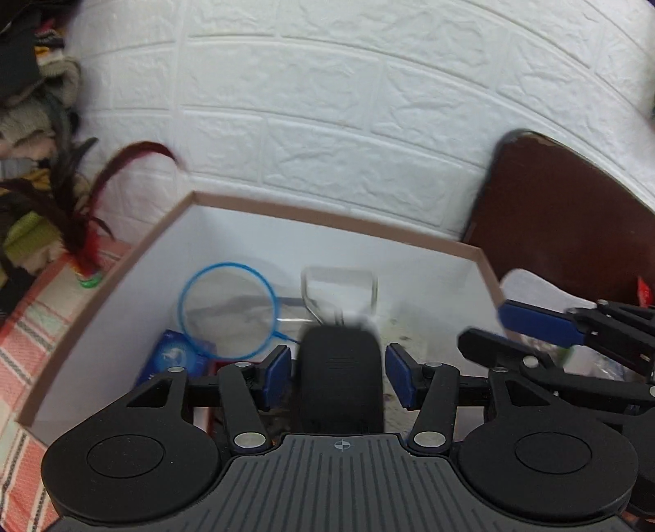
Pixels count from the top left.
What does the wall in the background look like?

It is white with a raised, brick-like pattern.

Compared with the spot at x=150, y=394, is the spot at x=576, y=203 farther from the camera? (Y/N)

Y

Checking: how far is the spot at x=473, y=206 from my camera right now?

0.278 m

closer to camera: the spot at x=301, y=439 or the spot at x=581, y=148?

The spot at x=301, y=439

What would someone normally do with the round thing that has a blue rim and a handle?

Strain or scoop things

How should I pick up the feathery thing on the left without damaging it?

Hold it gently by its solid base so the feathers don't get bent or crushed.

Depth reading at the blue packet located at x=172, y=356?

0.238 m

